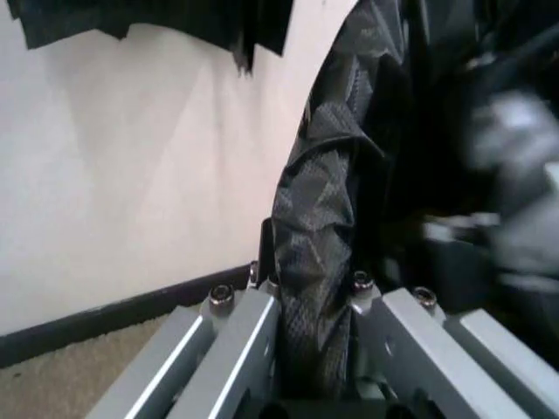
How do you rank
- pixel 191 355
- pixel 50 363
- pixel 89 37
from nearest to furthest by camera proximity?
pixel 191 355
pixel 89 37
pixel 50 363

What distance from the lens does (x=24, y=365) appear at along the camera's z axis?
45.0 centimetres

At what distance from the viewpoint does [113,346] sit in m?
0.50

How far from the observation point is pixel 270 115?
45.9 cm

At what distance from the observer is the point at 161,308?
54.5 cm

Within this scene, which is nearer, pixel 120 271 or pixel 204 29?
pixel 204 29

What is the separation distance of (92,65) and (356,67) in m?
0.33

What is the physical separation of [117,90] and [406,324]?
1.225 ft

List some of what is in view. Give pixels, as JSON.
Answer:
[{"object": "bag", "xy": [319, 217]}]

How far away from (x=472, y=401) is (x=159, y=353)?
0.07 metres

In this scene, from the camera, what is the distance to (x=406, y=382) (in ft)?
0.24

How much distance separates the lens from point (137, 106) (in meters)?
0.36

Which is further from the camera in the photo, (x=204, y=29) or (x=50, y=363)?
(x=50, y=363)

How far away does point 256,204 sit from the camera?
0.54 m

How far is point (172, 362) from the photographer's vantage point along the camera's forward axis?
0.07 m

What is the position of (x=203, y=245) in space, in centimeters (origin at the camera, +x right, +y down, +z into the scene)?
(-13.8, 4.7, 52.9)

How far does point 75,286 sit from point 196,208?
0.21 meters

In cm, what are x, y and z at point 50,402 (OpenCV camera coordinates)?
(-34.8, 21.8, 42.9)
